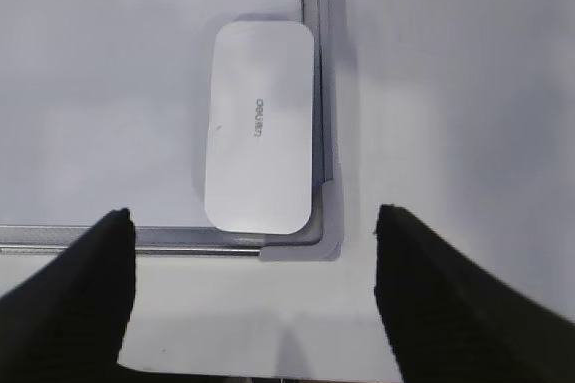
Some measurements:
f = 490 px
### How much reach is still needed along the approach axis to get level with the white eraser seen at [260, 124]?
about 16.7 cm

### By how much, and which way, is the white eraser seen at [260, 124] off to the side of the gripper?
0.8 cm right

